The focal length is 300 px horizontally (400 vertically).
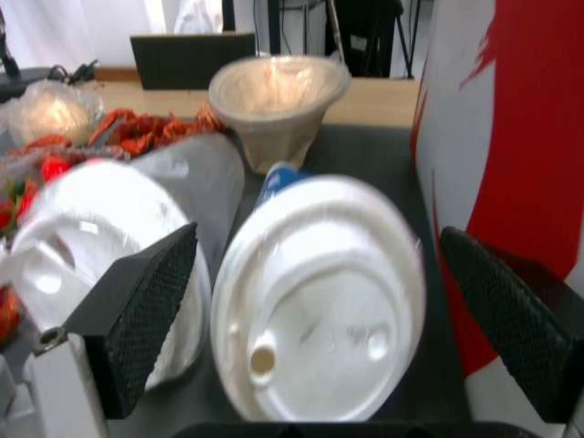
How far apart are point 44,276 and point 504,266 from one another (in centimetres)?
17.8

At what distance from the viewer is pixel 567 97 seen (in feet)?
0.281

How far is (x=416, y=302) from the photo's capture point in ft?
0.412

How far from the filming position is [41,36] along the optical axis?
30.30 inches

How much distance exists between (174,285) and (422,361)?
13.8 cm

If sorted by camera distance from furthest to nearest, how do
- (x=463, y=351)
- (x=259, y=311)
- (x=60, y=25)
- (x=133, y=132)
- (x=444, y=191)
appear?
(x=60, y=25) > (x=133, y=132) > (x=444, y=191) > (x=463, y=351) > (x=259, y=311)

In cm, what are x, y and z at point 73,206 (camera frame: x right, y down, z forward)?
(-9.2, -0.4, 12.3)

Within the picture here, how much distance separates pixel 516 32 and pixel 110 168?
0.170 meters

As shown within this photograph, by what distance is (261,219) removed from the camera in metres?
0.114

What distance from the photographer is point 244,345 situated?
11.5 centimetres

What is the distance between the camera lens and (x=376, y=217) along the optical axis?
115 mm

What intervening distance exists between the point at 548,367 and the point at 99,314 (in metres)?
0.110

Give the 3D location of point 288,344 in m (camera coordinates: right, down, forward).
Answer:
(-0.002, 0.037, 0.116)

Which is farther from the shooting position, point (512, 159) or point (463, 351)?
point (463, 351)

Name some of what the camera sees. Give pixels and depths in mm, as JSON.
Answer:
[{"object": "lid", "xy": [319, 298], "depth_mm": 114}]

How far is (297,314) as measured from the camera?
0.114 m

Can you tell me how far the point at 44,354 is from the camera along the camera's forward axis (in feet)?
0.210

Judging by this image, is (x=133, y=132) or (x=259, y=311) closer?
(x=259, y=311)
